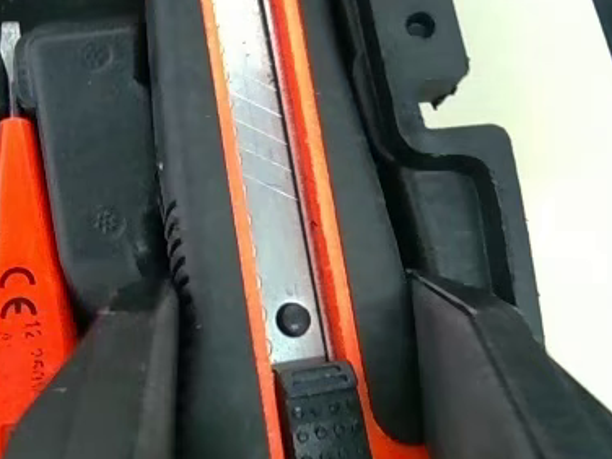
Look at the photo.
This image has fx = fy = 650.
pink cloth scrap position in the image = No pink cloth scrap visible
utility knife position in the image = (269,217)
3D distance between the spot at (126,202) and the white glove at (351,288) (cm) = Not visible
